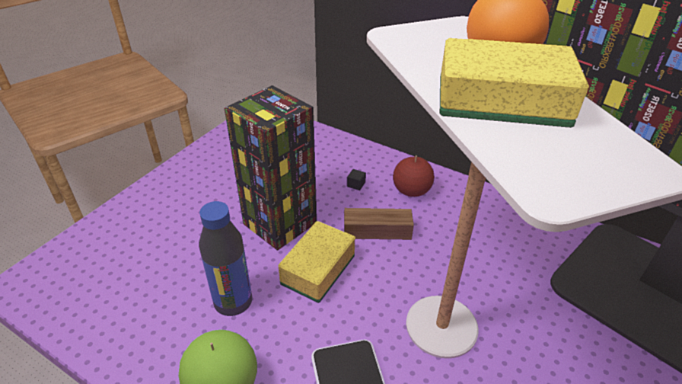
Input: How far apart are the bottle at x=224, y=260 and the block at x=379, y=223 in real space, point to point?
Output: about 23.1 cm
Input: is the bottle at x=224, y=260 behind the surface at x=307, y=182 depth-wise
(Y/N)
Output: N
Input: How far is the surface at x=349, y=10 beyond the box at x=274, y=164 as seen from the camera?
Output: about 43.0 cm
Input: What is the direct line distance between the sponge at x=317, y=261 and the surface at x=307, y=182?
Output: about 10.8 cm
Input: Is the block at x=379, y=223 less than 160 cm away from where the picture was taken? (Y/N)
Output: Y
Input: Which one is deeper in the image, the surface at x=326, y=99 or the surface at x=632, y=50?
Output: the surface at x=326, y=99
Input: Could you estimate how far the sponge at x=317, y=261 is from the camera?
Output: about 62.9 cm
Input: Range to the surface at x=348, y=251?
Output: about 65.9 cm
